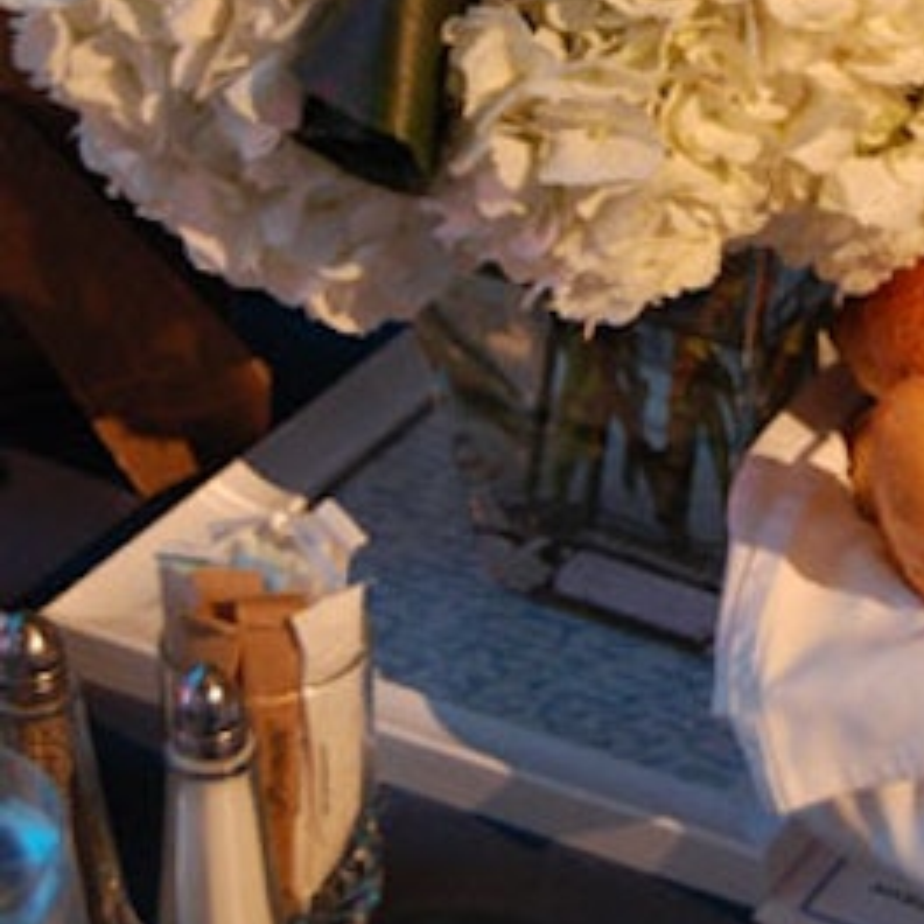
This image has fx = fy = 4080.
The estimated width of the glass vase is 0.118 m.
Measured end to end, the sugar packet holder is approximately 0.094 m.
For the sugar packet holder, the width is 0.051 m.
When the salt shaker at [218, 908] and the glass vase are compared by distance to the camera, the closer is the salt shaker.
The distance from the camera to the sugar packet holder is 1.039 m.
